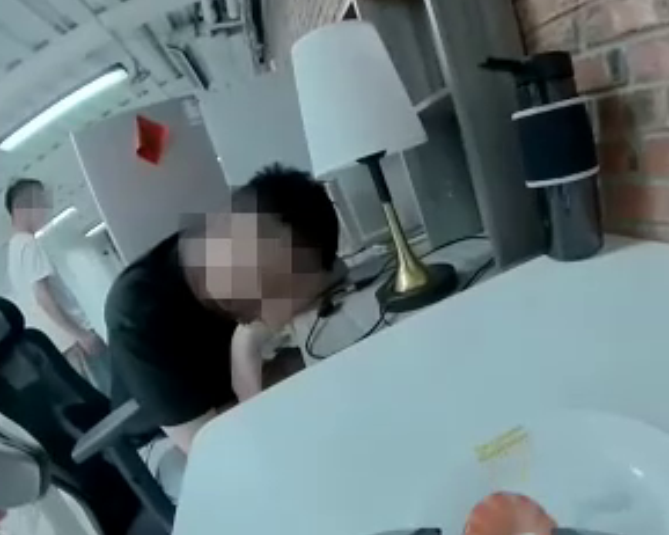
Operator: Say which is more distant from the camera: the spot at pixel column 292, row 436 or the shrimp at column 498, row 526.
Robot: From the camera's viewpoint, the farther of the spot at pixel column 292, row 436 and the shrimp at column 498, row 526 is the spot at pixel column 292, row 436.
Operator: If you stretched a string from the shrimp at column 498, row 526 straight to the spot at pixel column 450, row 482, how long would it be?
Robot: A straight line from the shrimp at column 498, row 526 to the spot at pixel column 450, row 482 would be 7.1 cm long.
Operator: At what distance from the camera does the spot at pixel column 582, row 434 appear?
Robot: From the viewpoint of this photo, the spot at pixel column 582, row 434 is 13.6 cm away.
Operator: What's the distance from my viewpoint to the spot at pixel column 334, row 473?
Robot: The camera is separated from the spot at pixel column 334, row 473 by 22.2 cm.
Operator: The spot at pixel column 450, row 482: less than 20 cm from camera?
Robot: Yes
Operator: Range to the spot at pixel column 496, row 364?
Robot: The spot at pixel column 496, row 364 is at a depth of 24.8 cm.
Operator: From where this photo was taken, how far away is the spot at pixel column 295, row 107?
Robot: The scene depth at the spot at pixel column 295, row 107 is 158.8 cm.
